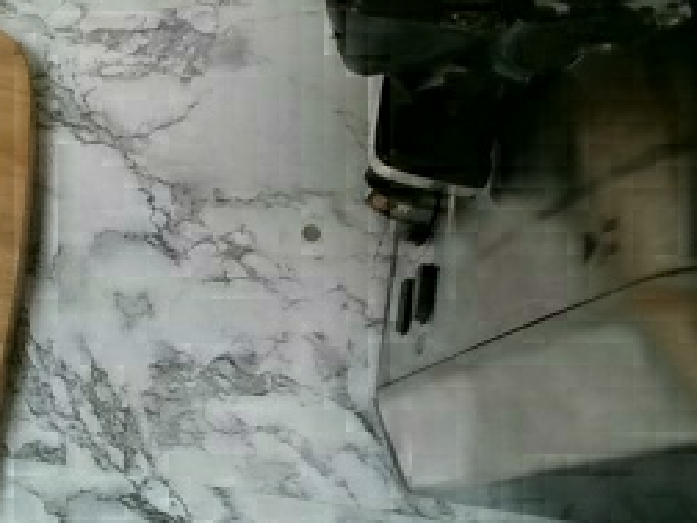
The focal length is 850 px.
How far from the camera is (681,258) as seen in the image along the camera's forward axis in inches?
5.30

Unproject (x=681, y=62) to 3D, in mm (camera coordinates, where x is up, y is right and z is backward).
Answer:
(33, 54, -144)

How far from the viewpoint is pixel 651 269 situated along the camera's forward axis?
13.7cm

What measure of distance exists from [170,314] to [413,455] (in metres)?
0.091

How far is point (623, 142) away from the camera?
0.150 meters

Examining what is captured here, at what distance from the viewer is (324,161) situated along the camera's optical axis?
0.983ft

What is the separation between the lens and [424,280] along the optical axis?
0.226 m

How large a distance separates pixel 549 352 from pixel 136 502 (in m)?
0.146

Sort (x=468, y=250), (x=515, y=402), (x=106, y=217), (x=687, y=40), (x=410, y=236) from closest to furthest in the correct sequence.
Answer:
(x=687, y=40) < (x=515, y=402) < (x=468, y=250) < (x=410, y=236) < (x=106, y=217)

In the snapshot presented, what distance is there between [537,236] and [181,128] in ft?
0.522

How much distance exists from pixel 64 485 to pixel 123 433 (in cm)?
2.2

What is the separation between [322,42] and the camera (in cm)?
31.3

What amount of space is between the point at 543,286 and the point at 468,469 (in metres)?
0.061

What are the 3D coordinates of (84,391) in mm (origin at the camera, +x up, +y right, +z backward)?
(-40, -81, -257)

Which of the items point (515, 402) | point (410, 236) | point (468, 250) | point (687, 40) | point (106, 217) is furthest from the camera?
point (106, 217)

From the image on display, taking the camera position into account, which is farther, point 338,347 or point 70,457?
point 338,347

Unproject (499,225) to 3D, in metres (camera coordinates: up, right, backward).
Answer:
(0.008, 0.033, -0.189)

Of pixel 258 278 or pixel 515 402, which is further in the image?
pixel 258 278

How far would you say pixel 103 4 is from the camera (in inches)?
11.66

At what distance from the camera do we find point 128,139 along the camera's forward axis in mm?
284

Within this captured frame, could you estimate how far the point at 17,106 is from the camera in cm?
25.8

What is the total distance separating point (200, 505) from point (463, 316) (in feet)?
0.362

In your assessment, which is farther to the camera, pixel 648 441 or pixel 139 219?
pixel 139 219
